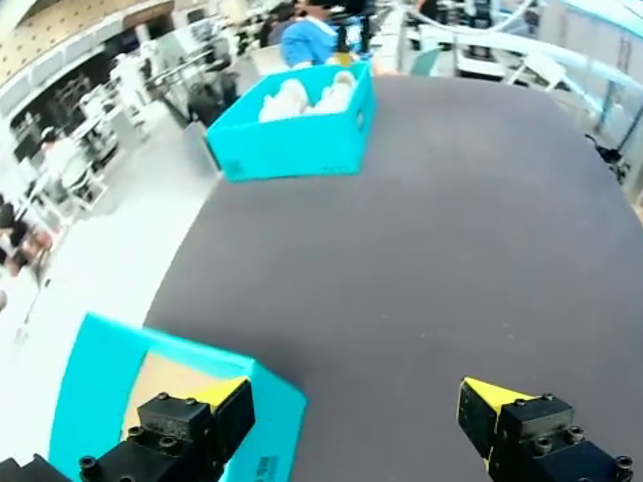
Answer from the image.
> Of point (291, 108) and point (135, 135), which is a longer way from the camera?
point (135, 135)
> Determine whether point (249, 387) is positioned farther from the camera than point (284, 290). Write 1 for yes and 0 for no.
0
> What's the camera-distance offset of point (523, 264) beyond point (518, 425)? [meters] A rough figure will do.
0.30 m
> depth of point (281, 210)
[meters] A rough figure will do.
0.53 m
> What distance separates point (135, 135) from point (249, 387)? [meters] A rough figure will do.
5.26 m
